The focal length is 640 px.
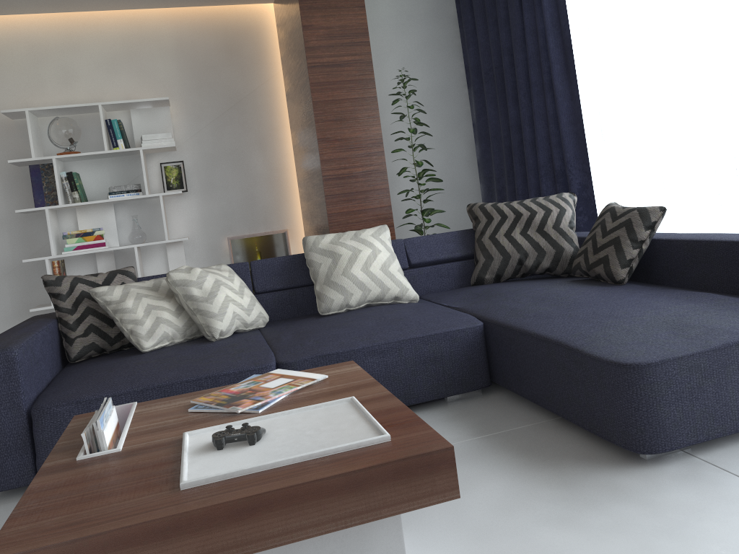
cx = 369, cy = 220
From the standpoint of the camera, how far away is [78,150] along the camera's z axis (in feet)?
16.2

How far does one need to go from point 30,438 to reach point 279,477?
1.40 m

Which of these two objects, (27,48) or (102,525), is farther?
(27,48)

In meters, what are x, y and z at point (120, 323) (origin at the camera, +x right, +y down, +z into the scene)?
(-1.04, 0.43, 2.67)

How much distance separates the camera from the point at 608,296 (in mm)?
2480

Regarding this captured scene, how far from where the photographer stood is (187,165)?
515 cm

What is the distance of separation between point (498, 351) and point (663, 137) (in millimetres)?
1834

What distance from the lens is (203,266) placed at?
5178 millimetres

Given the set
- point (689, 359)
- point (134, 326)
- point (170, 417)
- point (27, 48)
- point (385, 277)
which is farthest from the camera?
point (27, 48)

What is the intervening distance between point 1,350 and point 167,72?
3.44 meters

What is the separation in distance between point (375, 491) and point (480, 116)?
4.64 metres

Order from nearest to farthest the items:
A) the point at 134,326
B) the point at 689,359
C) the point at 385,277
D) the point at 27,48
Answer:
the point at 689,359, the point at 134,326, the point at 385,277, the point at 27,48

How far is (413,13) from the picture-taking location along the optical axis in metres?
5.55

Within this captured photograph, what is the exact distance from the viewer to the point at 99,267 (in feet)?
16.2

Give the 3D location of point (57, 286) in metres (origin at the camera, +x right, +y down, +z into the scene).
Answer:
(-1.35, 0.29, 2.76)

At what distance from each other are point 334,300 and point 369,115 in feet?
5.79

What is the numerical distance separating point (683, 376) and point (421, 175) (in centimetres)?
340

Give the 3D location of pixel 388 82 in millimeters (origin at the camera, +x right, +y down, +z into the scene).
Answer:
(164, -1183, 5480)

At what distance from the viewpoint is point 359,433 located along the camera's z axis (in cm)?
132

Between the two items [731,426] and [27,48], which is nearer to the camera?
[731,426]

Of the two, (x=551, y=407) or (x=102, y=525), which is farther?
(x=551, y=407)

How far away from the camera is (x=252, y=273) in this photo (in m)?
3.18

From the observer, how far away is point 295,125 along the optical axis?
499 centimetres
